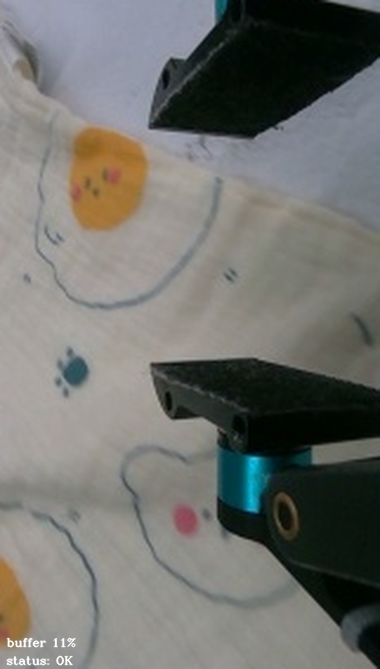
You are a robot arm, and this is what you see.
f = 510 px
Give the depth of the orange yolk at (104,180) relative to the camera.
About 0.169 m.
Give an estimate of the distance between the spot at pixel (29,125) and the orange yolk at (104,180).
About 0.049 m.
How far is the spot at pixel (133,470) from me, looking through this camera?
About 0.161 m.
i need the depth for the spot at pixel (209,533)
About 0.146 m.
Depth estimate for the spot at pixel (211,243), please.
About 0.147 m.
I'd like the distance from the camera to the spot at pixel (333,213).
About 0.128 m.
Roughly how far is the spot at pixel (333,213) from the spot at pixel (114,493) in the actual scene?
About 0.107 m.
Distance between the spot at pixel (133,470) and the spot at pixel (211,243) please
About 0.073 m.
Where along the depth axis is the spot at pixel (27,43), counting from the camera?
About 0.191 m.
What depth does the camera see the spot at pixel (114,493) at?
About 0.165 m.
